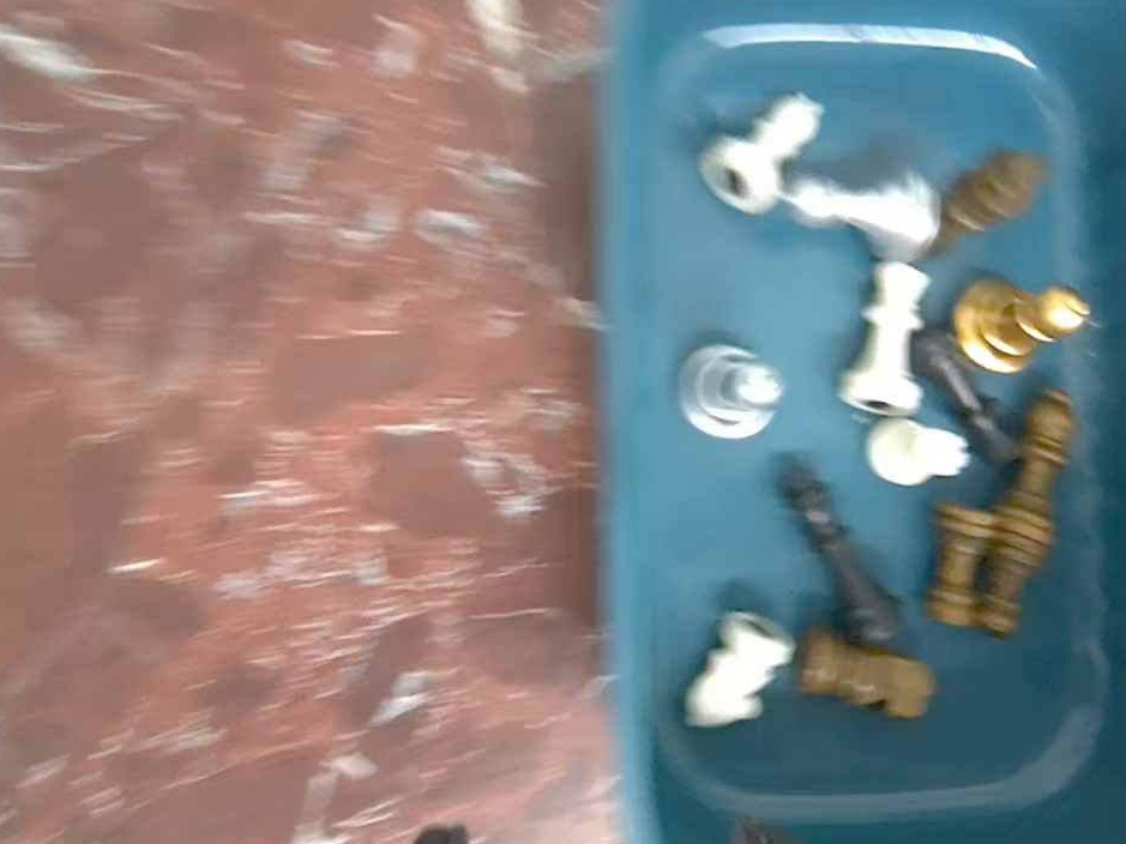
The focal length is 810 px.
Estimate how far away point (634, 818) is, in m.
0.167
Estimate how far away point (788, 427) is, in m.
0.239
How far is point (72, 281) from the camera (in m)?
0.227
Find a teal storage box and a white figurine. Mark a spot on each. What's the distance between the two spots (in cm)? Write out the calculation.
Teal storage box: at (1069, 842), depth ≈ 21.9 cm
White figurine: at (748, 657), depth ≈ 22.3 cm
Offset across the image ≈ 9.8 cm
Depth offset = 22.3 - 21.9 = 0.4 cm
Distance = √(offset across the image² + depth offset²) = √(9.8² + 0.4²) = 9.8 cm
